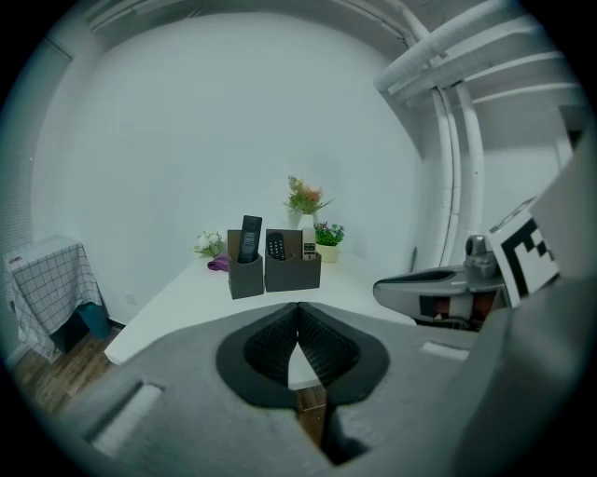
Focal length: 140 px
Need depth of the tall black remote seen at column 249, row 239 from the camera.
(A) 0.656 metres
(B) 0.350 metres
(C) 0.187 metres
(B) 0.350 metres
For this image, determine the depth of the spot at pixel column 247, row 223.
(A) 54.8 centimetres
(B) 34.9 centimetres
(B) 34.9 centimetres
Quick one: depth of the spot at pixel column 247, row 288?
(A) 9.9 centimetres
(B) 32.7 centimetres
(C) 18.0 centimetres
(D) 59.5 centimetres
(B) 32.7 centimetres
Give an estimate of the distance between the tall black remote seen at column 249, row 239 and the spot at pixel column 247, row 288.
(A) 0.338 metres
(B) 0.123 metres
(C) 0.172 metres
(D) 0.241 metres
(B) 0.123 metres
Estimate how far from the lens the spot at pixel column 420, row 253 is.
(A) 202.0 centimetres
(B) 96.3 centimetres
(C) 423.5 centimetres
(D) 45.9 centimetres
(B) 96.3 centimetres
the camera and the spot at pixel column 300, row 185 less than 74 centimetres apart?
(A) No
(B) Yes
(B) Yes
